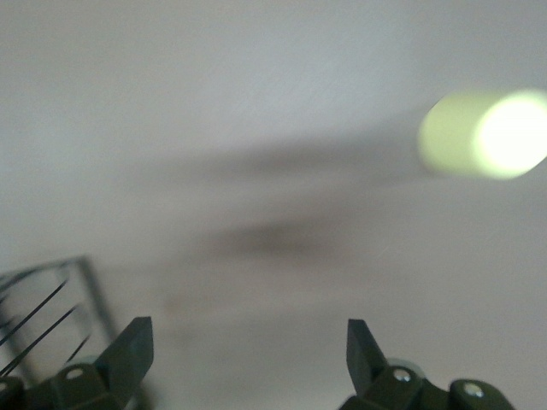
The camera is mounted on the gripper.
the holder near (43, 317) depth from viewpoint (cm)	39
camera proximity the cup near (482, 134) vs the point at (496, 377)	cup near (482, 134)
range to the point at (110, 93) (cm)	32
measured depth of the point at (474, 307) (cm)	35
